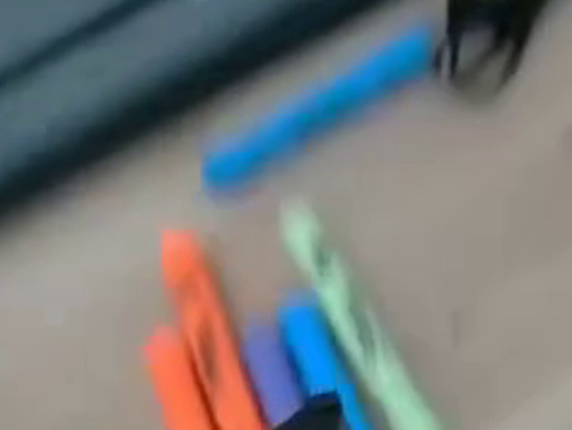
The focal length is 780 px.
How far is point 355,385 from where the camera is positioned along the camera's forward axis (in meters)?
0.292

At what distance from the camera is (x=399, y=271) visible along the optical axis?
0.320 metres

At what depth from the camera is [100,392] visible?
1.072 feet

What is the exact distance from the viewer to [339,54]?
388mm

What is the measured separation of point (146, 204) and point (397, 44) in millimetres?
139

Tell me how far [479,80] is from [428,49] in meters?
0.030

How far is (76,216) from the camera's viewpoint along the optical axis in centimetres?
37.7

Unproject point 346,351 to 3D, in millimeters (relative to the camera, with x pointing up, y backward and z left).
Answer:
(-53, -299, -24)

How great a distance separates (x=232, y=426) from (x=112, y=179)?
14.5 cm

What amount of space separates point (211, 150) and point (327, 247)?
0.263ft

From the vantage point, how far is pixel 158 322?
337 millimetres

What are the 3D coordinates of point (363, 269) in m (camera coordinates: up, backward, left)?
(-0.023, -0.325, -0.033)

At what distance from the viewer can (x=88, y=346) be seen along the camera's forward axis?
0.340 metres

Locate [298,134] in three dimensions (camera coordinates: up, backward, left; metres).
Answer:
(0.037, -0.369, -0.007)

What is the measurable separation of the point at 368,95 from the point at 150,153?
10.6 centimetres

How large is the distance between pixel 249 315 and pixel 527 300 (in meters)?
0.114

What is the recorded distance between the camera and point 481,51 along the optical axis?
364 millimetres

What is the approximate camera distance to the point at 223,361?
0.999 feet
